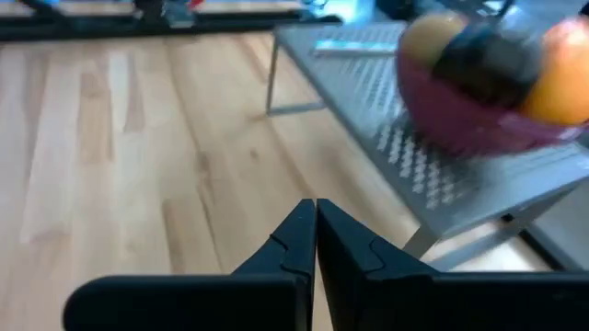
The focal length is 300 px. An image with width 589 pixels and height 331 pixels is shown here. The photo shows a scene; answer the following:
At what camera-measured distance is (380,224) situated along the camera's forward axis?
36.5 centimetres

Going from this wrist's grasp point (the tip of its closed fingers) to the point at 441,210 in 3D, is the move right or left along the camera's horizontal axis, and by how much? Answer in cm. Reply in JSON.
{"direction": "right", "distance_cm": 9.6}

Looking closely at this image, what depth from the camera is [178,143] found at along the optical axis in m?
0.409

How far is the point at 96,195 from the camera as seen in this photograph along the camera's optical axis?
336 millimetres

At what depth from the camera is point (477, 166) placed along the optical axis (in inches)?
10.03

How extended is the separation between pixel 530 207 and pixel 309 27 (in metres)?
0.348

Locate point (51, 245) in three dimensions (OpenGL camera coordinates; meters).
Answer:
(-0.235, -0.081, -0.290)

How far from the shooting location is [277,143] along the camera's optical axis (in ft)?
1.436

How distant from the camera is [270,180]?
38.7 cm

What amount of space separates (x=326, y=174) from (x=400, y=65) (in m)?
0.205

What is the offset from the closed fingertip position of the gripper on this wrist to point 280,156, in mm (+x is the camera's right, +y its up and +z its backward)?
(-29, 28, -311)

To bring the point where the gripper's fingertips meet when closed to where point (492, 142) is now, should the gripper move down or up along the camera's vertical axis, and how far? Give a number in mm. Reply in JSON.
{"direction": "up", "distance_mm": 33}

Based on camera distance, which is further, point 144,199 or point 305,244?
point 144,199

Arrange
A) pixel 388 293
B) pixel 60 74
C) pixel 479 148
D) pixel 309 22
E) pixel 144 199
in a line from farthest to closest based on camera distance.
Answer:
1. pixel 309 22
2. pixel 60 74
3. pixel 144 199
4. pixel 479 148
5. pixel 388 293

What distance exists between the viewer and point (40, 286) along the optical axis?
0.870 feet

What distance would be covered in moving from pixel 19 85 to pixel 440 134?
1.868 ft

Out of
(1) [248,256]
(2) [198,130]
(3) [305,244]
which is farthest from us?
(2) [198,130]

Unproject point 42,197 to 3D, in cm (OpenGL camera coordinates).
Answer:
(-27.3, -3.7, -32.4)

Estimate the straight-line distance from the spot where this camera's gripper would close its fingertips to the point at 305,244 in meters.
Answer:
0.039

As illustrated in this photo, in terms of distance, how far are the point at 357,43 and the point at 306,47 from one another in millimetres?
76

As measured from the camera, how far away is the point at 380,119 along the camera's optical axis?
0.926ft

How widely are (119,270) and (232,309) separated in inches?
12.08

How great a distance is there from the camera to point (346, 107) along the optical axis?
289 millimetres

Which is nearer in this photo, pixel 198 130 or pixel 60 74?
pixel 198 130

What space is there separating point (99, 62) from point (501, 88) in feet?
1.903

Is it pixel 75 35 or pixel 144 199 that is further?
pixel 75 35

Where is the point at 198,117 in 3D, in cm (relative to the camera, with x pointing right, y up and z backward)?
(-14.3, 6.9, -45.3)
